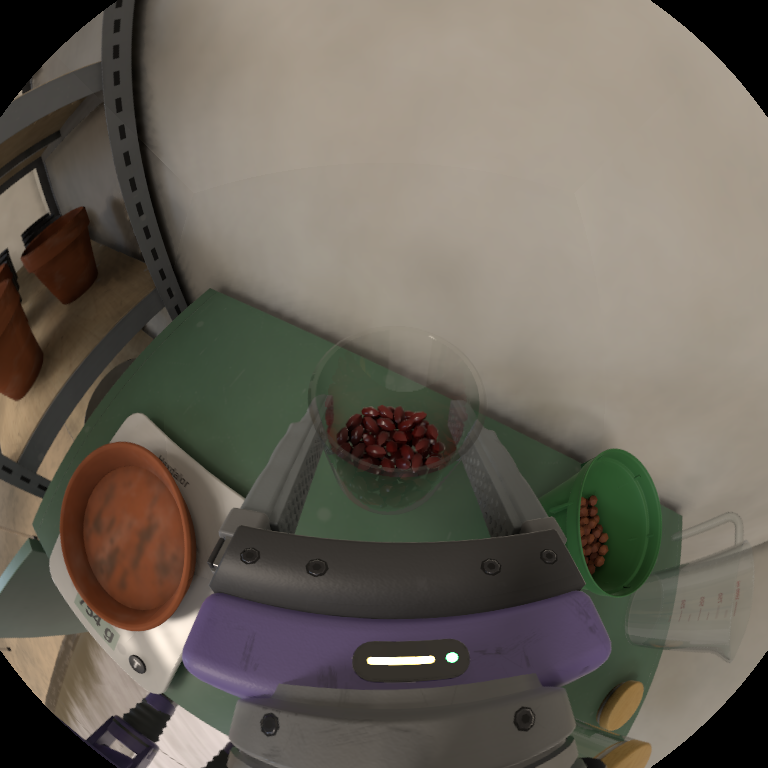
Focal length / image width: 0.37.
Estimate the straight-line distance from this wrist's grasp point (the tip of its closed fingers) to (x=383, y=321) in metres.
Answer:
0.116

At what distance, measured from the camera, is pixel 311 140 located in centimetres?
14.3

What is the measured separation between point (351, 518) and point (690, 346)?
0.302 metres

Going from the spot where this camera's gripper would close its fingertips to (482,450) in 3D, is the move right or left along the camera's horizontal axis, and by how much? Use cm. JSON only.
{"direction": "right", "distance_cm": 3.7}

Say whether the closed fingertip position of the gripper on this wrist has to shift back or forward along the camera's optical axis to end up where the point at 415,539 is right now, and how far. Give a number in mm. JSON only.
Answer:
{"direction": "forward", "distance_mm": 34}

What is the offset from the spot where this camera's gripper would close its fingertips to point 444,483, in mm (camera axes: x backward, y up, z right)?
(-63, -71, 48)

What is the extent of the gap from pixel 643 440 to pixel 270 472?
33.7 centimetres

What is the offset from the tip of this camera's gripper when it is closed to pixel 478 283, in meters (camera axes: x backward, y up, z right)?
(-0.019, 0.088, 0.063)

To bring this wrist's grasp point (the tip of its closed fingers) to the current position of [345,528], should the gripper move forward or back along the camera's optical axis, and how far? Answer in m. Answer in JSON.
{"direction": "forward", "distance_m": 0.031}

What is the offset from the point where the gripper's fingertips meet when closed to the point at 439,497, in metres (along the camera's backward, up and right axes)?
(-0.056, -0.081, 0.043)

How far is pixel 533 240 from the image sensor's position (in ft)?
0.470

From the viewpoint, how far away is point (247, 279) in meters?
0.292

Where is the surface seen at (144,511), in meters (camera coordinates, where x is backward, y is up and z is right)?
(-0.147, -0.099, -0.186)

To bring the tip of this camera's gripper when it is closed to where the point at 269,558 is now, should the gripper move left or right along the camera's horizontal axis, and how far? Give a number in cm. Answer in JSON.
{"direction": "left", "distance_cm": 2.9}

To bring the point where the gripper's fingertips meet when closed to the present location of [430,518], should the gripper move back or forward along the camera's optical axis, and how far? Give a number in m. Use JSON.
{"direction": "forward", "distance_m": 0.045}

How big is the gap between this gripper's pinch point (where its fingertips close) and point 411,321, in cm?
10.5

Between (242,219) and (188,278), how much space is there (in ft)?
0.679

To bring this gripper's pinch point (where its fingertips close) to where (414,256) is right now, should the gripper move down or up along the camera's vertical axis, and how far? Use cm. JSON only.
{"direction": "up", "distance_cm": 11.0}

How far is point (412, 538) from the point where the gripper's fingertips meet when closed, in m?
0.114

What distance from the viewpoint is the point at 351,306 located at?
10.21 inches
